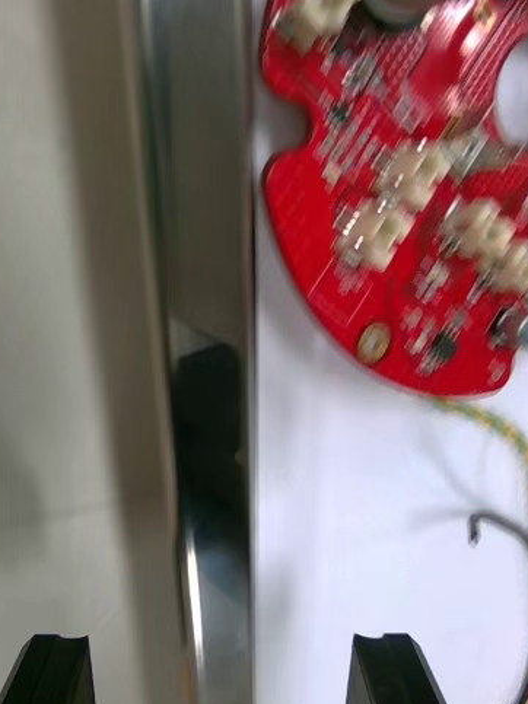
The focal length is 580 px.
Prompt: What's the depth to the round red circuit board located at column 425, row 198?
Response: Approximately 105 millimetres.

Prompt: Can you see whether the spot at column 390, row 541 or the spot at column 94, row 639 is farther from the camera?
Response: The spot at column 390, row 541.

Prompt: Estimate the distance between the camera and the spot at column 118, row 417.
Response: Approximately 106 millimetres.

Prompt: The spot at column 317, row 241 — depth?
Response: Approximately 102 millimetres.

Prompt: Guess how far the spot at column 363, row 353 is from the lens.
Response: Approximately 112 millimetres.

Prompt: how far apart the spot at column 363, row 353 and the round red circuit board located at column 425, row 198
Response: Approximately 30 millimetres.

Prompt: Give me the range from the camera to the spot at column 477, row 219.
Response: Approximately 109 millimetres.

